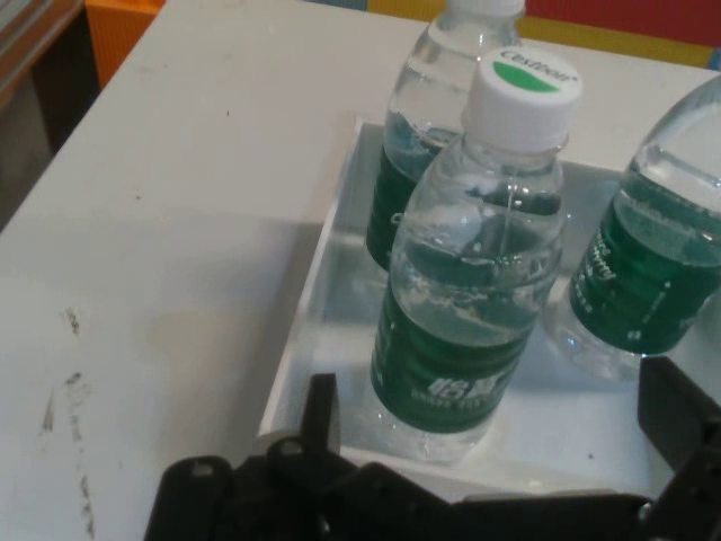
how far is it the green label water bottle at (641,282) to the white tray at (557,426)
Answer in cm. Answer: 8.3
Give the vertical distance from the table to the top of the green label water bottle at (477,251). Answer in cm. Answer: 18.9
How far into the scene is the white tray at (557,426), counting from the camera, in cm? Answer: 33.7
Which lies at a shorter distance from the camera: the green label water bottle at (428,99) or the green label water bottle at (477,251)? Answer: green label water bottle at (477,251)
